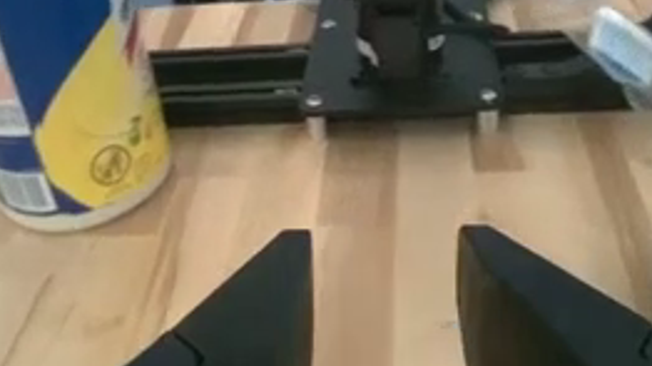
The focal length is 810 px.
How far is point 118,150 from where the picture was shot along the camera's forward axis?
441 millimetres

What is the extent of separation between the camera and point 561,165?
0.465 meters

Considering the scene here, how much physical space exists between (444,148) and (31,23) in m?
0.246

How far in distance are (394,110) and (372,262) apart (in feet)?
0.362

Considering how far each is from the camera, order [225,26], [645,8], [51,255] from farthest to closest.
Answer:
[225,26]
[645,8]
[51,255]

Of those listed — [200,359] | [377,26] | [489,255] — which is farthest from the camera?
[377,26]

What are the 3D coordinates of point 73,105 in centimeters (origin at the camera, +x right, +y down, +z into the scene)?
(-13.1, -4.0, 41.3)

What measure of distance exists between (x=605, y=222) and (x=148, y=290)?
0.240 meters

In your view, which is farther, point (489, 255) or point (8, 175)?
point (8, 175)

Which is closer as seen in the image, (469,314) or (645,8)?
(469,314)

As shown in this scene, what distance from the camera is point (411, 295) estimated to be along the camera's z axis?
0.399 metres

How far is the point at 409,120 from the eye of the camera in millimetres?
517

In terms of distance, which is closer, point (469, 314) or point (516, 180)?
point (469, 314)

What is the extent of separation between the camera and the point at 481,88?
492 millimetres

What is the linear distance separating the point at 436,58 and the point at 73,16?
0.232 meters

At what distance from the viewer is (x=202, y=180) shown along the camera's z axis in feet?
1.602

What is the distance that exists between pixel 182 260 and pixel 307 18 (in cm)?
28.4

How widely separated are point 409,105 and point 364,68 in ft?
0.166

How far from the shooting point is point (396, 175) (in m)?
0.474

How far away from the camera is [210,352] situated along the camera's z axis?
7.1 cm

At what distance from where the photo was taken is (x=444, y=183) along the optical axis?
463 mm

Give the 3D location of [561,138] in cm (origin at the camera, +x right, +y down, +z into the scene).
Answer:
(14.2, -2.8, 48.7)

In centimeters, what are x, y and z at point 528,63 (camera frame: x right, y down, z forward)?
(13.4, -8.0, 53.1)
